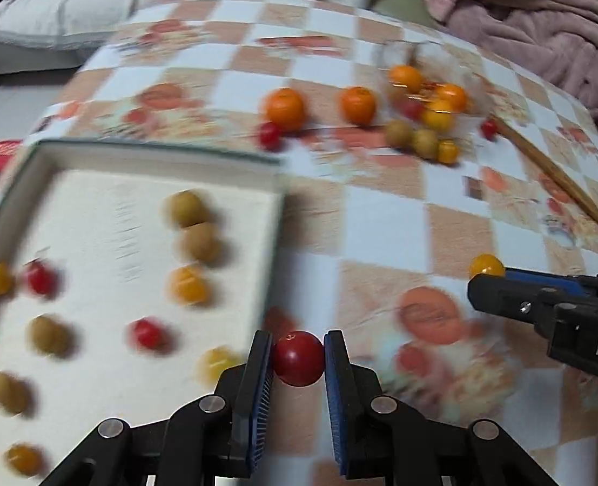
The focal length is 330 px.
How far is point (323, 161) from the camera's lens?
0.26 metres

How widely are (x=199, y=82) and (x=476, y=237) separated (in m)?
0.29

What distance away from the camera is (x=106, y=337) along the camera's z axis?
0.564 feet

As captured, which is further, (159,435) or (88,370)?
(88,370)

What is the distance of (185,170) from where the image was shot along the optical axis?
225 millimetres

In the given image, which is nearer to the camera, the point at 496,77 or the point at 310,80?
the point at 310,80

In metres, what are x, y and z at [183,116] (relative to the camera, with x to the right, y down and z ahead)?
(-0.103, -0.114, 0.271)

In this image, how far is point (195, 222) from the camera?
0.20 metres

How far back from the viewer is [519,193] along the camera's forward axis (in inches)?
10.93

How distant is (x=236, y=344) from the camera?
18.4 centimetres

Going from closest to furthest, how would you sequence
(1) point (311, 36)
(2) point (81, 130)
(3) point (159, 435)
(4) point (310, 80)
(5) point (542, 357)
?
(3) point (159, 435), (5) point (542, 357), (2) point (81, 130), (4) point (310, 80), (1) point (311, 36)

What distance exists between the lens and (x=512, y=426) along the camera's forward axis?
173mm

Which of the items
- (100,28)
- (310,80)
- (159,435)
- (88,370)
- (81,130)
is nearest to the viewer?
(159,435)

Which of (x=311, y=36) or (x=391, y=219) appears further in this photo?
(x=311, y=36)

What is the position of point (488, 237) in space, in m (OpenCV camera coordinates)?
(0.157, -0.006, 0.246)

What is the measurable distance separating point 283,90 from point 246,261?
5.74 inches

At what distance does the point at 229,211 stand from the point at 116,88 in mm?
211

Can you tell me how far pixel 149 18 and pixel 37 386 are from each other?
1.552ft

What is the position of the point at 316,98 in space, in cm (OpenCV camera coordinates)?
(1.7, -14.0, 30.0)

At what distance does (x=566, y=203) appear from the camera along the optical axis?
0.28m

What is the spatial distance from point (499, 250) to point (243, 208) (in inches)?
8.15

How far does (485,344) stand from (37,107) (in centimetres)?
164.9

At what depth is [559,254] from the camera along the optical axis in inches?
9.82
